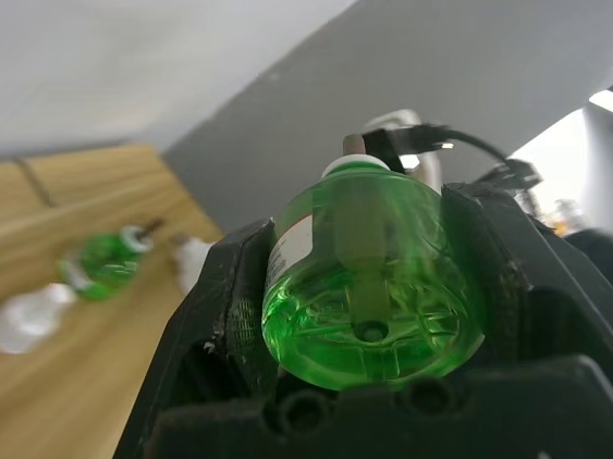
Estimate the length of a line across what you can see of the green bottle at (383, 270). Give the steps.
Physical size: about 3.6 cm
Edge pixels: (266, 286), (456, 261)
Size in the image = sqrt((456 - 266)^2 + (286 - 261)^2) = 192 px
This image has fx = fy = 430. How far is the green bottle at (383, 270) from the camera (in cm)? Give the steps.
Depth = focal length * physical size / size in the image = 430 * 3.6 / 192 = 8.1 cm
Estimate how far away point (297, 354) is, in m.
0.085
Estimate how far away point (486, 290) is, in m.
0.075
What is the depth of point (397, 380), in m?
0.091
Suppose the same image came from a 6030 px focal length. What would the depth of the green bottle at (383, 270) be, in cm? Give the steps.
Depth = focal length * physical size / size in the image = 6030 * 3.6 / 192 = 113.1 cm
